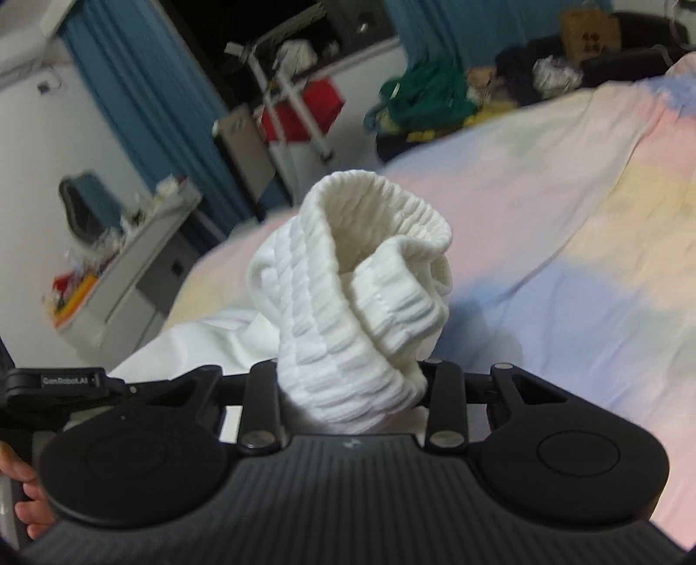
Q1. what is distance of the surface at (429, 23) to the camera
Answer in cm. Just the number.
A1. 118.6

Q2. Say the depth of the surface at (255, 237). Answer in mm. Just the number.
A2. 648

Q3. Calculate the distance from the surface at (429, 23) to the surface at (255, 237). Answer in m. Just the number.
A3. 1.395

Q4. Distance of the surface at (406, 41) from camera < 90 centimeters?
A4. No

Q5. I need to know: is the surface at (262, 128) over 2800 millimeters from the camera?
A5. No

